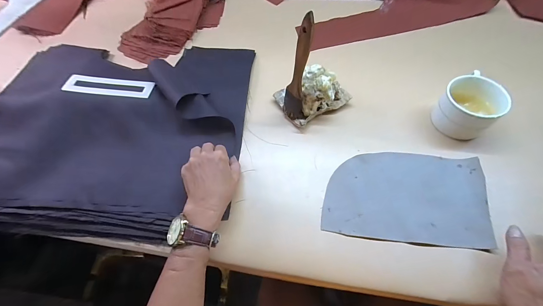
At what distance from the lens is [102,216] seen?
365 millimetres

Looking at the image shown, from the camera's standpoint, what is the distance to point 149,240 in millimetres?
353

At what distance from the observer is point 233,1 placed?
0.661 meters

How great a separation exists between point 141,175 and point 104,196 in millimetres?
60

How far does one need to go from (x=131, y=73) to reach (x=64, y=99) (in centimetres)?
12.0

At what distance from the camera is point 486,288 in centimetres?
29.3

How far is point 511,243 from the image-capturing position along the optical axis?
28.0cm

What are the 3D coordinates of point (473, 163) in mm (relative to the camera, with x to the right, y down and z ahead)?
(305, 16, 364)

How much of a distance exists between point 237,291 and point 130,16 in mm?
874

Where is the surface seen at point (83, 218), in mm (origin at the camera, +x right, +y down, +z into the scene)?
(-271, 95, 363)

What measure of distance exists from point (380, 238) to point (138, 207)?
350 millimetres

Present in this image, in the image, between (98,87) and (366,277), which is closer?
(366,277)

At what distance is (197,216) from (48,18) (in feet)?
2.491

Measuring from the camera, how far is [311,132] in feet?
1.438

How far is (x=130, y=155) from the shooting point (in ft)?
1.358

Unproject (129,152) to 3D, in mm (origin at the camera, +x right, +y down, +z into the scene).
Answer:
(-235, 0, 415)

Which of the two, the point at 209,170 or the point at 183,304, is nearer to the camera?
the point at 183,304

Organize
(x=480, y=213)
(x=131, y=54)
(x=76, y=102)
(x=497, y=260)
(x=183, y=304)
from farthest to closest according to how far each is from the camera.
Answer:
(x=131, y=54) → (x=76, y=102) → (x=480, y=213) → (x=497, y=260) → (x=183, y=304)

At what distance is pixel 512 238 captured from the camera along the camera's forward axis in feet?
0.924

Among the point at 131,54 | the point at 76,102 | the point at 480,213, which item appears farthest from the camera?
the point at 131,54

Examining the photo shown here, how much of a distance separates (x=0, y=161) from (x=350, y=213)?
57.7 centimetres

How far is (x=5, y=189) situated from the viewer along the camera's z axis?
39.9cm
